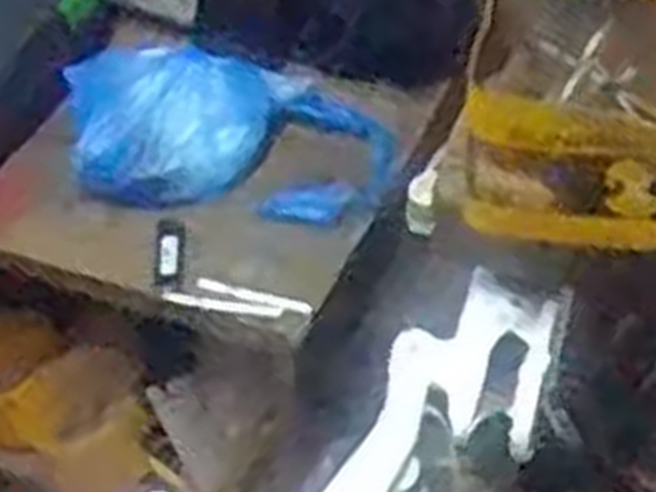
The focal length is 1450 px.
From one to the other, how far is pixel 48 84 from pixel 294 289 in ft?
1.142

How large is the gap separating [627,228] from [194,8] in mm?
745

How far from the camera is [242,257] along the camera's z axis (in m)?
1.217

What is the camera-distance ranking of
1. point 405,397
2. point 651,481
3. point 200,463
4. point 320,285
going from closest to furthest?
point 405,397 → point 651,481 → point 320,285 → point 200,463

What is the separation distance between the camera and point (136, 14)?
4.531 feet

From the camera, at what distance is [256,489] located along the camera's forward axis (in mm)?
1338

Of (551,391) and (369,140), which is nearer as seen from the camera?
(551,391)

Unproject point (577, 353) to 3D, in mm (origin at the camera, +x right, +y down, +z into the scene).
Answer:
(192, 83, 1115)

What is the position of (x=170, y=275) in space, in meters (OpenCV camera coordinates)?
(-0.128, 0.024, 1.191)

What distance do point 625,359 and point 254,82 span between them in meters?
0.407

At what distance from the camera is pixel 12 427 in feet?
4.845

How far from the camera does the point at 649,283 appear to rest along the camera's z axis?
1.083 m

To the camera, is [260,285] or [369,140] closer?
[260,285]

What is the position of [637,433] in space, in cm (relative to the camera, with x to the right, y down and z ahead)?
(23.5, 14.2, 110.0)

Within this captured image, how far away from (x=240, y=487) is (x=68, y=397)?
231 millimetres

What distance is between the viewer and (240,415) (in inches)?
51.22

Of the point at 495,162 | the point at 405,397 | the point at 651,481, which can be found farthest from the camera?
the point at 651,481

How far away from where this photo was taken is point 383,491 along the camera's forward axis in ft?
2.676

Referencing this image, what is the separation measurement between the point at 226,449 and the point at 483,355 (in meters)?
0.492

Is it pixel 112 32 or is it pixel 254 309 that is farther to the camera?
pixel 112 32

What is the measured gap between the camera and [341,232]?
1.215 meters

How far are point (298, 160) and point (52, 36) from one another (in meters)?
0.260

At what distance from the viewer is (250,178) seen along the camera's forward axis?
1274 millimetres
